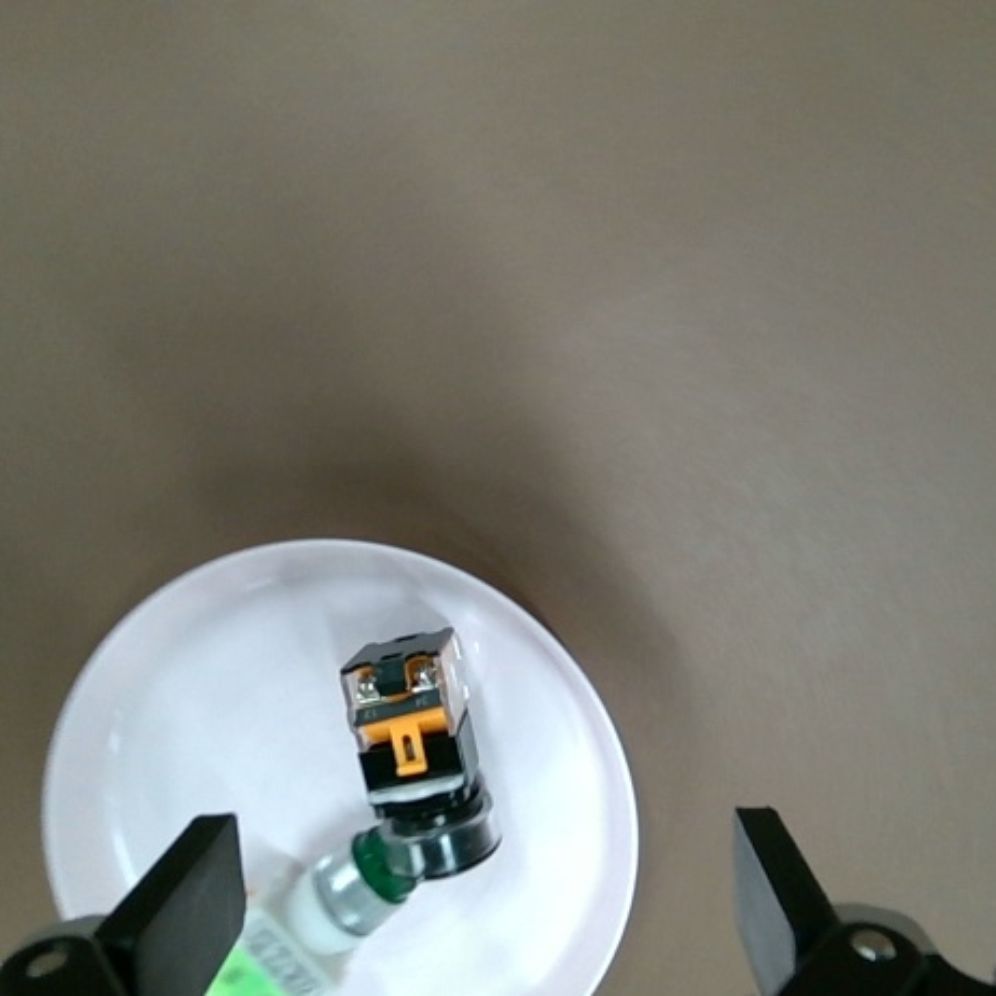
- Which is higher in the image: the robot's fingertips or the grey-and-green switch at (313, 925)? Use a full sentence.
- In the image, the robot's fingertips appear higher than the grey-and-green switch at (313, 925).
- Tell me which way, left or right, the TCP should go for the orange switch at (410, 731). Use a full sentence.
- Relative to my fingers, the orange switch at (410, 731) is on my left.
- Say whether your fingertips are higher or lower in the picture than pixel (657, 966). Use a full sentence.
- In the picture, the fingertips appear higher than pixel (657, 966).
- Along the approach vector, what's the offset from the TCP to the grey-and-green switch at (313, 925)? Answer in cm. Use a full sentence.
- For the fingertips to be even with the grey-and-green switch at (313, 925), the arm must advance 7.6 centimetres.
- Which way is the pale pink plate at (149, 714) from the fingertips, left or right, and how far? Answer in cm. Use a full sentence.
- In the left-right direction, the pale pink plate at (149, 714) is displaced from the claw by 11.3 centimetres to the left.
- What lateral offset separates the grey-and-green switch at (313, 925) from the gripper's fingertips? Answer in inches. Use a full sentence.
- For the fingers to line up with the grey-and-green switch at (313, 925), the hand should shift 2.2 inches to the left.
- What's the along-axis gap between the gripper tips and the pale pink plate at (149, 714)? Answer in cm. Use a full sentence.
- The pale pink plate at (149, 714) lies ahead of the gripper tips, along the gripper axis, by 10.1 centimetres.
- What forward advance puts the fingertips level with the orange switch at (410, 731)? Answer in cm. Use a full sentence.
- Along the tool axis, the orange switch at (410, 731) sits beyond the tool tip by 6.5 centimetres.
